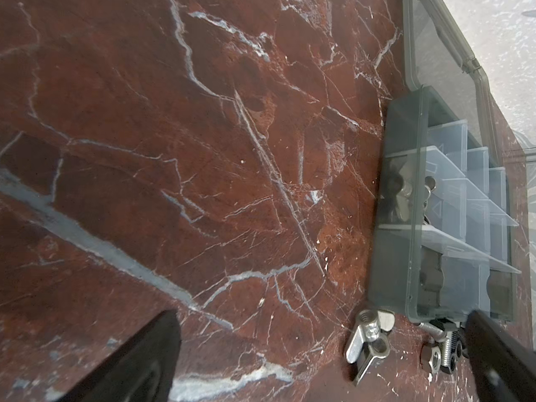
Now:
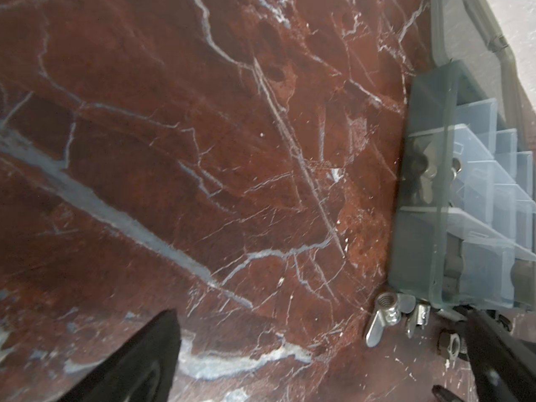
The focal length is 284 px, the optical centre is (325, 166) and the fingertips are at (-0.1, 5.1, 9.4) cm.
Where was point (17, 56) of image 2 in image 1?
[8, 99]
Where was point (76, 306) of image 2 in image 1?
[59, 334]
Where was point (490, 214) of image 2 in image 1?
[464, 229]
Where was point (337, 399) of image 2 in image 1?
out of view
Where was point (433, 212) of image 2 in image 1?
[408, 230]
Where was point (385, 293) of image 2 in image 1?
[366, 309]
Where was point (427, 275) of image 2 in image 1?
[404, 290]
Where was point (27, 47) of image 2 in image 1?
[18, 91]
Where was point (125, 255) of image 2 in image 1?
[108, 283]
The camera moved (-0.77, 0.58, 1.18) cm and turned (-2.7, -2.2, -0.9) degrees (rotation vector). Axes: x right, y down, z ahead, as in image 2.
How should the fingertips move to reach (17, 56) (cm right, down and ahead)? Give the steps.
Same point in image 1: (8, 99)
Lens distortion: small
Without the rotation = (8, 99) rotated by (2.7, 2.2, 0.9) degrees = (29, 83)
Shift in y = 83 − 56 = 27 px
Pixels from centre = 83 − 166 = -83 px
Depth = (focal length × move down − pixels from centre × move ahead) ÷ shift = (284 × 0.58 − (-83) × 1.18) ÷ 27 = (164.72 − (-97.94)) ÷ 27 = 262.66 ÷ 27 = 9.7 cm
Right of the camera ≈ -10.6 cm
Down from the camera ≈ -3.6 cm
Offset = (right, down, depth) − fingertips = (-10.6, -3.6, 9.7) − (-0.1, 5.1, 9.4) = (-10.5, -8.7, 0.3) cm
Between the fingers? no
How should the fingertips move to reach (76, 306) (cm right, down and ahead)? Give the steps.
Same point in image 1: (59, 334)
Lens distortion: small
Without the rotation = (59, 334) rotated by (2.7, 2.2, 0.9) degrees = (83, 307)
Shift in x = 83 − 76 = 7 px, too small to triangulate
Estimated depth ≈ 11.0 cm
Right of the camera ≈ -9.7 cm
Down from the camera ≈ 5.1 cm
Offset = (right, down, depth) − fingertips = (-9.7, 5.1, 11.0) − (-0.1, 5.1, 9.4) = (-9.6, 0.0, 1.6) cm
Between the fingers? no
